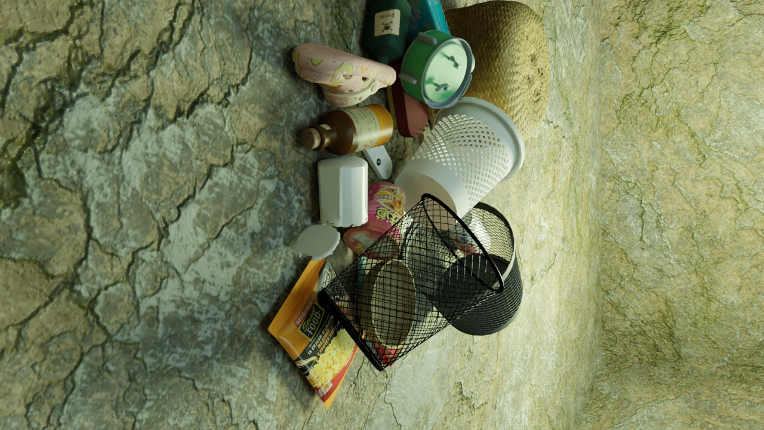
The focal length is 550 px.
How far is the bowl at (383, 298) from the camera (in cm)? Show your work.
Endpoints: (393, 259), (389, 347)
Physical size ~ 15.3 cm
Size in pixels = sqrt((393 - 389)**2 + (347 - 259)**2) = 88 px
Distance from the camera = focal length * physical size / size in pixels = 550 * 15.3 / 88 = 95.6 cm
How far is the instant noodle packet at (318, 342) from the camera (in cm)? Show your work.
Endpoints: (322, 259), (326, 408)
Physical size ~ 23.4 cm
Size in pixels = sqrt((326 - 322)**2 + (408 - 259)**2) = 149 px
Distance from the camera = focal length * physical size / size in pixels = 550 * 23.4 / 149 = 86.4 cm
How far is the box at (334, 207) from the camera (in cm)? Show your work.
Endpoints: (352, 155), (322, 258)
Physical size ~ 16.0 cm
Size in pixels = sqrt((352 - 322)**2 + (258 - 155)**2) = 107 px
Distance from the camera = focal length * physical size / size in pixels = 550 * 16.0 / 107 = 82.2 cm
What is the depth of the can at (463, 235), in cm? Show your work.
Endpoints: (469, 211), (487, 249)
Physical size ~ 9.9 cm
Size in pixels = sqrt((487 - 469)**2 + (249 - 211)**2) = 42 px
Distance from the camera = focal length * physical size / size in pixels = 550 * 9.9 / 42 = 129.6 cm
